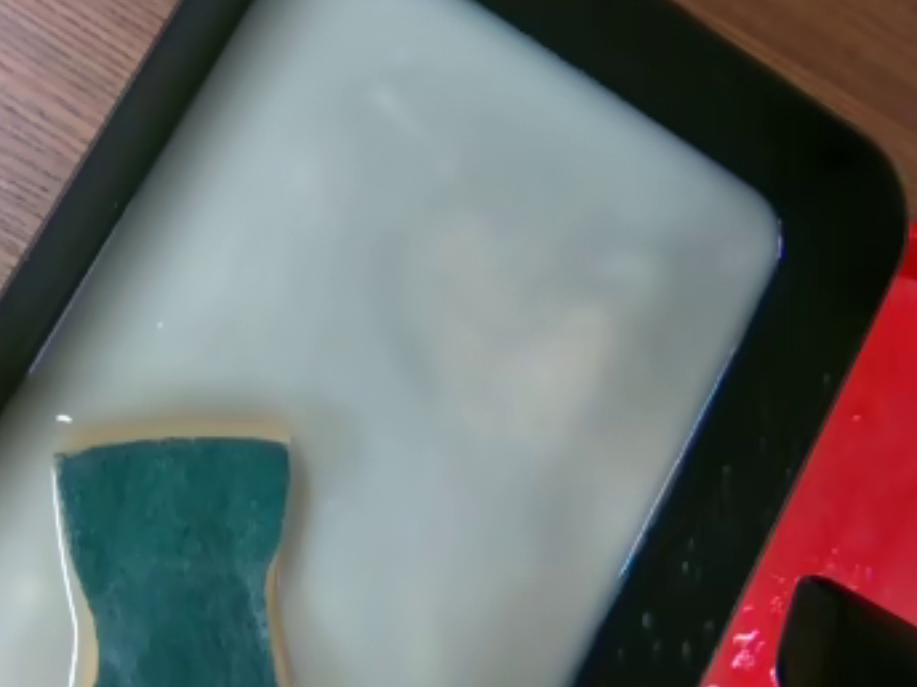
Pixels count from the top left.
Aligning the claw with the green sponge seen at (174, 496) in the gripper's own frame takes 4cm left and 5cm down.
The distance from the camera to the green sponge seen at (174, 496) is 20cm.
